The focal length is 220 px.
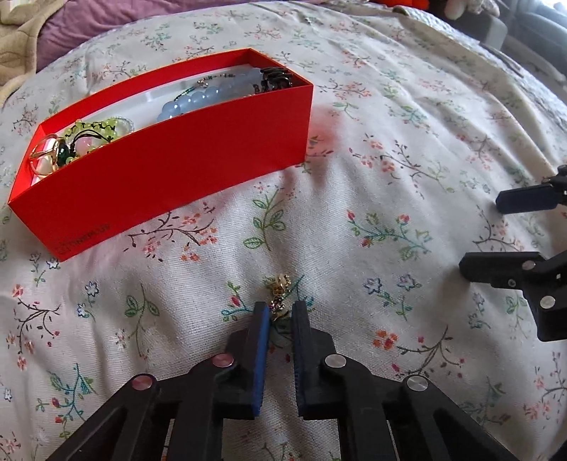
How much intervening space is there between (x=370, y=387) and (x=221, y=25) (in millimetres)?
459

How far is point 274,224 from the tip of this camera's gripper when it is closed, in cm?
4.4

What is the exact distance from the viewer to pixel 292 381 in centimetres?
9.7

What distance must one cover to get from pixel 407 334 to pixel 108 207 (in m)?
0.166

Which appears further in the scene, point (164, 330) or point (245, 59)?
point (245, 59)

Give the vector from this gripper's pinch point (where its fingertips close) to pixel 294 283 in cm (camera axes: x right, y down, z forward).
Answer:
(0.5, -1.3, -0.5)

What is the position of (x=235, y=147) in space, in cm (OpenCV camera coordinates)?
(-2.6, -4.9, 13.4)

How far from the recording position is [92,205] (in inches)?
4.31

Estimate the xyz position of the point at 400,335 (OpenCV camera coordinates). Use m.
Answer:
(0.056, 0.046, 0.109)

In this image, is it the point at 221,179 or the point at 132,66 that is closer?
the point at 221,179

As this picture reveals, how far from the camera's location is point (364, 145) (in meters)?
0.172

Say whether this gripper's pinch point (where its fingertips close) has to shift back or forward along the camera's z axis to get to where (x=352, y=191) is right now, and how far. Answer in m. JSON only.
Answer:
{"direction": "forward", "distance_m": 0.023}

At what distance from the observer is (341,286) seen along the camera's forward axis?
12.5 cm

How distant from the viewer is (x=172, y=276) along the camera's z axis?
0.384 ft

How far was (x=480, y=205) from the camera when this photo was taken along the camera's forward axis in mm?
151

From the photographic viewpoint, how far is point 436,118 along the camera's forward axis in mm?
212

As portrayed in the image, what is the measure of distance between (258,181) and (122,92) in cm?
12.6

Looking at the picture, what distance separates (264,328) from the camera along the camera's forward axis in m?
0.097

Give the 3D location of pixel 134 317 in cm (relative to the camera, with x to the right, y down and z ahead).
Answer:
(-7.2, 3.9, 10.7)

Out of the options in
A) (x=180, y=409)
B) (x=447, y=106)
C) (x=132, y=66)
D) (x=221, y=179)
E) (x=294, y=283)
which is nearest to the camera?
(x=180, y=409)

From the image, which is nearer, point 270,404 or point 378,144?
point 270,404

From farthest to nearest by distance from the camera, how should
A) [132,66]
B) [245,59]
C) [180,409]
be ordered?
1. [132,66]
2. [245,59]
3. [180,409]

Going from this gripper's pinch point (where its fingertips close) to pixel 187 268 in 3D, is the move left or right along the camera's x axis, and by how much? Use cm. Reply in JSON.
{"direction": "left", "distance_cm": 4.7}

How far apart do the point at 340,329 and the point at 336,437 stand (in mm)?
50

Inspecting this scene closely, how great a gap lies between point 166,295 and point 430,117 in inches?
10.64

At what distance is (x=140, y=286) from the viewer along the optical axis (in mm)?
114

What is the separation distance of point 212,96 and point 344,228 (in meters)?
0.120
